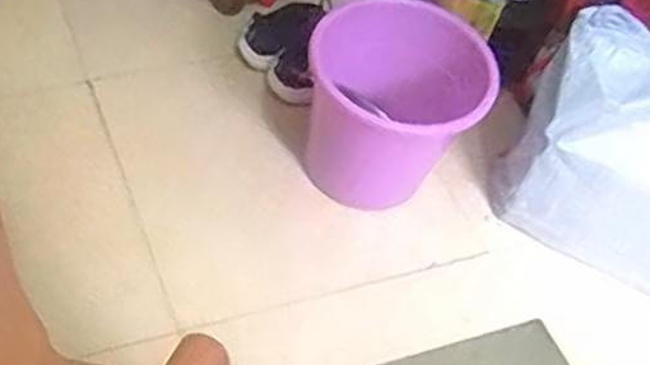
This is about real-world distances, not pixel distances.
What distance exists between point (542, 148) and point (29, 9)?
1.053 meters

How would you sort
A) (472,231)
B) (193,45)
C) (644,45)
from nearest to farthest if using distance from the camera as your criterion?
1. (644,45)
2. (472,231)
3. (193,45)

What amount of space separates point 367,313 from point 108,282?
470 millimetres

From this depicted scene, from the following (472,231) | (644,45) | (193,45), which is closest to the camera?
(644,45)

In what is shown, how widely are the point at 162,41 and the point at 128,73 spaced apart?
0.496 feet

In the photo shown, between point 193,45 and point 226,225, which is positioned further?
point 193,45

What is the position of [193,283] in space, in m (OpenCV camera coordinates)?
(-0.227, 0.173, 1.420)

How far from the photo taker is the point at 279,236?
1533 mm

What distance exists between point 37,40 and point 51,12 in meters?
0.079

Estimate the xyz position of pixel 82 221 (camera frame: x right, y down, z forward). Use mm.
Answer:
(-445, 71, 1491)

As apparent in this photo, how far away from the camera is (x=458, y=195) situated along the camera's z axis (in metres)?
1.683

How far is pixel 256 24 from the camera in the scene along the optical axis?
174.0cm

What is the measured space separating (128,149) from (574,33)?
0.785 m

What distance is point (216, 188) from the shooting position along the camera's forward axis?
1.567 m

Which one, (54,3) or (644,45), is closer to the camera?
(644,45)

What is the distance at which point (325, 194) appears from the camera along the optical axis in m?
1.611

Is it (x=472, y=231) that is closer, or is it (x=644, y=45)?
(x=644, y=45)

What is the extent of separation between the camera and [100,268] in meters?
1.442

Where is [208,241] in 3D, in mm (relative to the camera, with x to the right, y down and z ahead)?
(-210, 106, 1487)

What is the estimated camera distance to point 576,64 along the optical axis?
1.443 meters

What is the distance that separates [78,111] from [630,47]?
3.167 ft

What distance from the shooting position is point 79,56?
1.667m

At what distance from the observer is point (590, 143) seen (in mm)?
1496
